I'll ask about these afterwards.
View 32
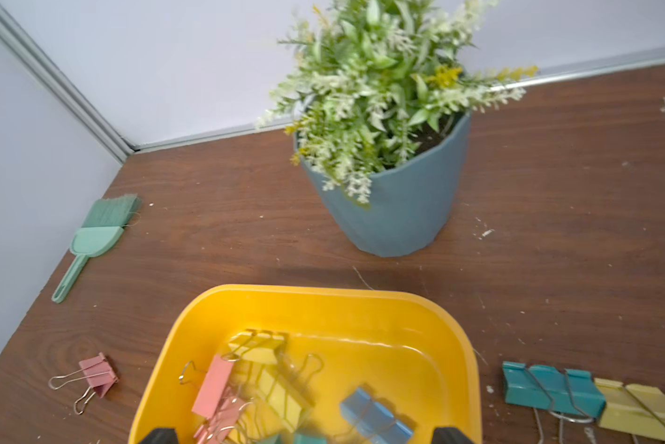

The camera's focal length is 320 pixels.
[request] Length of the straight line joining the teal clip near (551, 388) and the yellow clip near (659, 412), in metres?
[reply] About 0.051 m
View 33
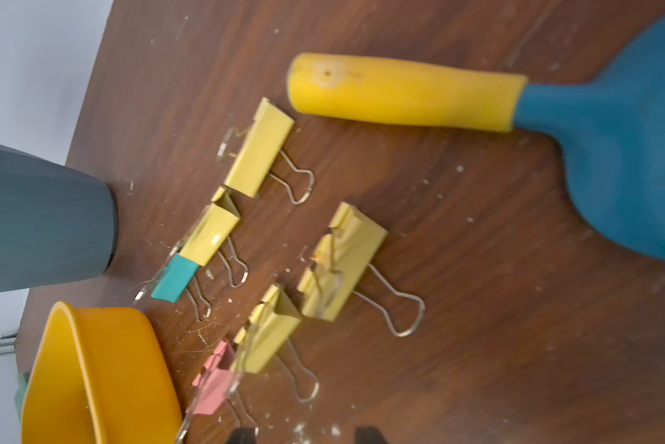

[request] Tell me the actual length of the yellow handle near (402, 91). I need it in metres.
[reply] About 0.097 m
